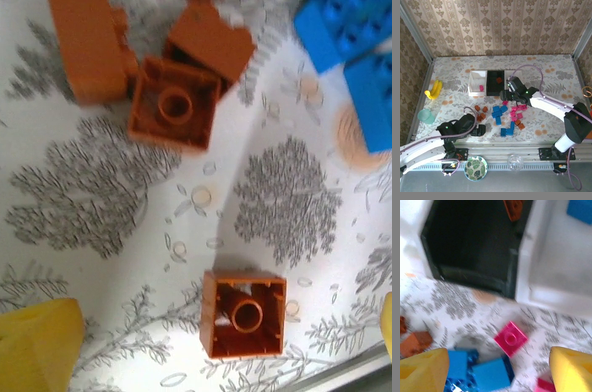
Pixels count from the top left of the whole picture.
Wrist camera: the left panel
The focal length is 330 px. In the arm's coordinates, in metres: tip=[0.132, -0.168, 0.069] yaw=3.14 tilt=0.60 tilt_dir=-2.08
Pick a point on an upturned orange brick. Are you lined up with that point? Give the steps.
Upturned orange brick: at (243, 314)
Going straight down, the gripper lands at: (190, 275)
Offset right in the image ≈ 0.021 m
Offset up in the image ≈ -0.016 m
Image right, in the arm's axes = (cos(yaw), sin(yaw)) = (cos(3.14), sin(3.14)) = (-1.000, 0.002)
Image up, in the arm's axes = (-sin(yaw), cos(yaw)) = (-0.002, -1.000)
Move = offset right * image right + offset up * image up = 0.021 * (-1.000, 0.002) + (-0.016) * (-0.002, -1.000) = (-0.021, 0.016) m
New position = tip + move = (0.132, -0.168) + (-0.021, 0.016) = (0.111, -0.152) m
Distance to move = sqrt((-0.021)^2 + 0.016^2) = 0.026 m
Lined up (within 0.02 m)? 0.026 >= 0.02, so no
